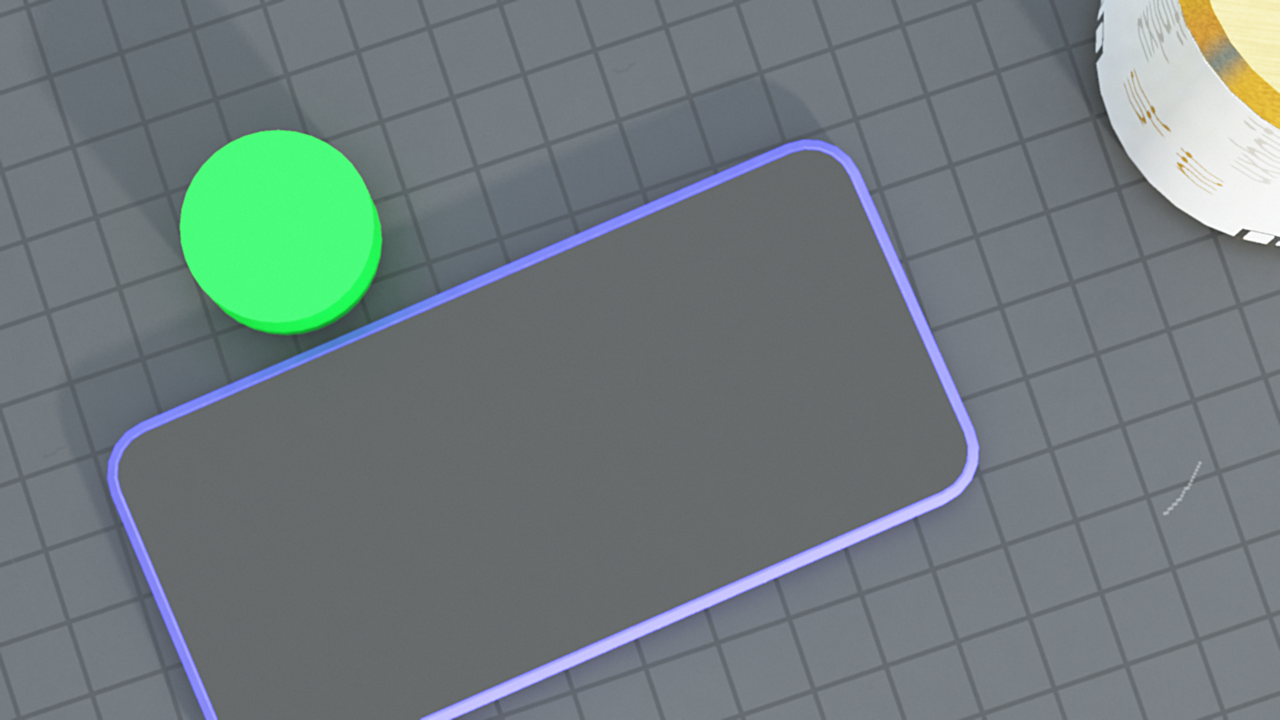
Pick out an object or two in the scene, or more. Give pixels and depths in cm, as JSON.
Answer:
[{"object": "phone", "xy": [549, 455], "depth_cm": 72.4}]

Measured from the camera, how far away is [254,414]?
0.725m

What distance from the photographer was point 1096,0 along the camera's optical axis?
74.1cm

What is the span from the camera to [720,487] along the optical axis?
72.4 centimetres

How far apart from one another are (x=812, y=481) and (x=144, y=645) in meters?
0.127

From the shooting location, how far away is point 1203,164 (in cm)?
68.8

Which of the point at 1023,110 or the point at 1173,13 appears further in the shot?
the point at 1023,110

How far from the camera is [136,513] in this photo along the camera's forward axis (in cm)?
72.3

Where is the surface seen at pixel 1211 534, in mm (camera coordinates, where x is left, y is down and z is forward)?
(-106, 32, 731)

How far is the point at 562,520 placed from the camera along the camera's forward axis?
28.47 inches

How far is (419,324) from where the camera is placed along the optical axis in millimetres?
727

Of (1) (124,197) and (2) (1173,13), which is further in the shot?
(1) (124,197)

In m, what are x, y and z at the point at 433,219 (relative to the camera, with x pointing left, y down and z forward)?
(0.039, -0.026, 0.737)

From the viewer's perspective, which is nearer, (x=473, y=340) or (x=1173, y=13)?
(x=1173, y=13)

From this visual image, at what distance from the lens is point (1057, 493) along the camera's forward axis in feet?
2.401

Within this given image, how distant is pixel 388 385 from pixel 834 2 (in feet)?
0.363

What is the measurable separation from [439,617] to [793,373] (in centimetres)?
7.9

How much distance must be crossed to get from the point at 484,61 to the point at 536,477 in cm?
8.0
